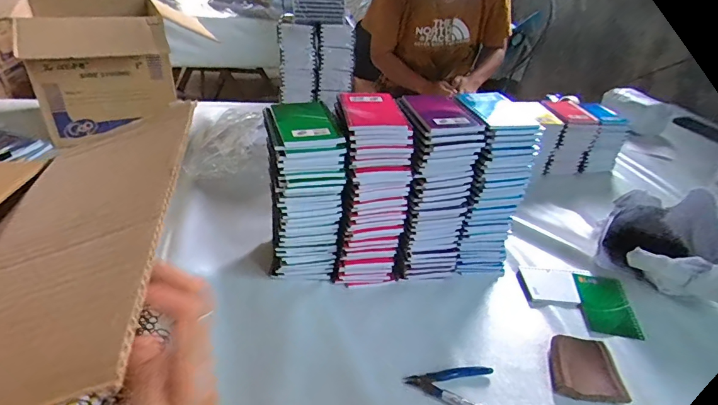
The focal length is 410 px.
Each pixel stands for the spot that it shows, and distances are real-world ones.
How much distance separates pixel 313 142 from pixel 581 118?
811 mm

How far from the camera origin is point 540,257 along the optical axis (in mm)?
793

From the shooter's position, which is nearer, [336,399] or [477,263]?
[336,399]

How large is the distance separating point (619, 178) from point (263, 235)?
0.942m

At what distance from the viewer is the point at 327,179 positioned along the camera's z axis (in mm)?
570

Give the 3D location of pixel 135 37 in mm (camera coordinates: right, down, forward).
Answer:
(-517, -381, 957)

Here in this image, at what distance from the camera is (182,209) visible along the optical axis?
822 mm

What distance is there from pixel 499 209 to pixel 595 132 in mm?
545

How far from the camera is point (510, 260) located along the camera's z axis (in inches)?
30.36

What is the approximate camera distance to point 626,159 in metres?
1.206

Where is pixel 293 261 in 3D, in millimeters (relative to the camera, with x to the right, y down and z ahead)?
(-105, 95, 665)

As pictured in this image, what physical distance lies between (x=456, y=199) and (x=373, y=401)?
0.320m

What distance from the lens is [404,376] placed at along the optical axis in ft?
1.828

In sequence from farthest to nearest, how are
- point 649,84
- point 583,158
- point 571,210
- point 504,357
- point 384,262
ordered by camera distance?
point 649,84 → point 583,158 → point 571,210 → point 384,262 → point 504,357

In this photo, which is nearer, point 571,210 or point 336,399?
point 336,399

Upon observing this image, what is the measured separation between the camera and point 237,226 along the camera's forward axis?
0.814 meters

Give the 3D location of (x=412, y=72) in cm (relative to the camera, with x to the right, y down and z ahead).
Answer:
(19.2, -46.4, 147.4)

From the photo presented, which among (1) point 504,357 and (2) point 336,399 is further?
(1) point 504,357

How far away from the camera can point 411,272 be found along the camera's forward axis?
2.337ft

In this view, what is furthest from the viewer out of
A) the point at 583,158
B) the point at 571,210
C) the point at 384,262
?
the point at 583,158

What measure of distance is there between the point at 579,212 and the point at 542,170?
17.0cm

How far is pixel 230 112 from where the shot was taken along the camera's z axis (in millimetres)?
1130

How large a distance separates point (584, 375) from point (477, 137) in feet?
1.161
